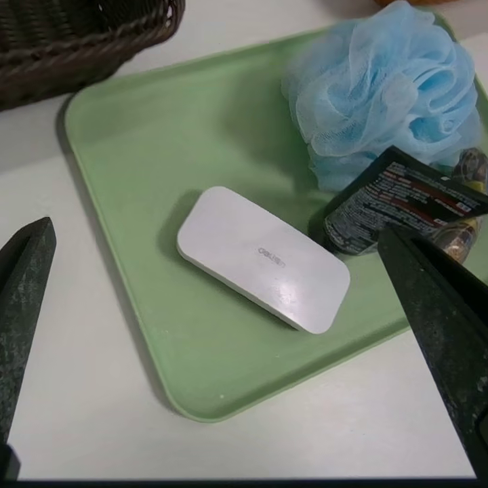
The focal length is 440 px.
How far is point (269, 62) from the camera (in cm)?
38.8
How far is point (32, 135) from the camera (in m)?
0.339
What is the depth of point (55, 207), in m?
0.329
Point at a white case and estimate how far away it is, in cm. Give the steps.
Position in the image: (263, 257)
Edge pixels: (189, 211), (339, 306)
Apparent size = √((339 - 189)² + (306 - 211)²) = 178 px
Actual size ≈ 12.9 cm
Depth = focal length × actual size / apparent size = 440 × 12.9 / 178 = 31.9 cm
